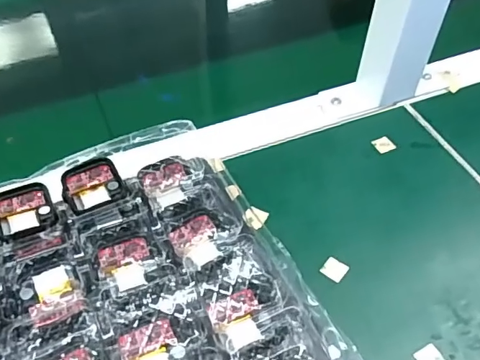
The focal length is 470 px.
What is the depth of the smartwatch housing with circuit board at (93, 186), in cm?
31.5
